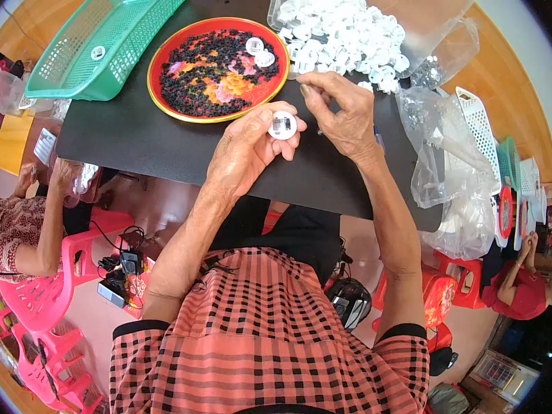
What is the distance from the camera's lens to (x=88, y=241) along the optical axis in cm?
64.1

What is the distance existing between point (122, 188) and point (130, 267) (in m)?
0.613

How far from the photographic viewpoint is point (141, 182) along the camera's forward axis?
0.950m

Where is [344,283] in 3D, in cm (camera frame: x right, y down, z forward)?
(26.8, 29.5, 75.4)

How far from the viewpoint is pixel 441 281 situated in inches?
29.25

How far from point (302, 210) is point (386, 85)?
356mm

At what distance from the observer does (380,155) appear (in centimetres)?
25.3

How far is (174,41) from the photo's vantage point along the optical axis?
253 millimetres

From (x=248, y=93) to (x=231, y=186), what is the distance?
15.6cm

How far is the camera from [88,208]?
1.988 ft

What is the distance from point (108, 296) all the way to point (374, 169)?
0.917 meters

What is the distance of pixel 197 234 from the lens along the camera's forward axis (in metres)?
0.266

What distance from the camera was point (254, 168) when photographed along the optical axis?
0.256 metres

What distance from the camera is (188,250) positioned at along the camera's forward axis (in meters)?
0.271

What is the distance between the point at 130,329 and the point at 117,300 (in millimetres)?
602

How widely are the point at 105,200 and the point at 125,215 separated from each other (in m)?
0.177

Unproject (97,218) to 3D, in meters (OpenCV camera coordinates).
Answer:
(-0.979, 0.070, 0.864)

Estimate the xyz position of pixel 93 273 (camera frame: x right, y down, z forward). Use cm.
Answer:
(-87.1, 33.0, 70.1)
